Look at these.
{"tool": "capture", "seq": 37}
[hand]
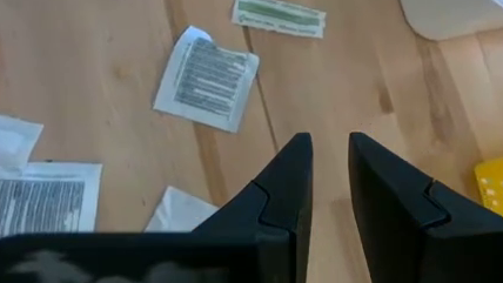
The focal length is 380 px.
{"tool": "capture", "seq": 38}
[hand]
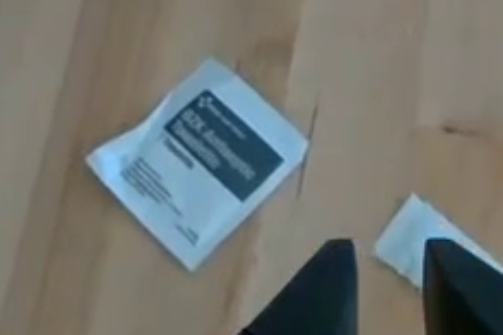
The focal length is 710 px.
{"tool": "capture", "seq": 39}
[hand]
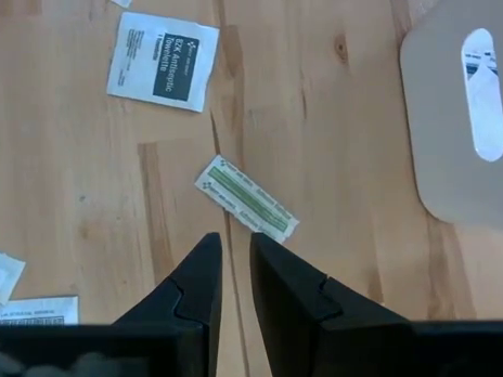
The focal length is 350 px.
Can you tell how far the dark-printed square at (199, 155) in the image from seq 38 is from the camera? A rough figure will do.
~9 inches.
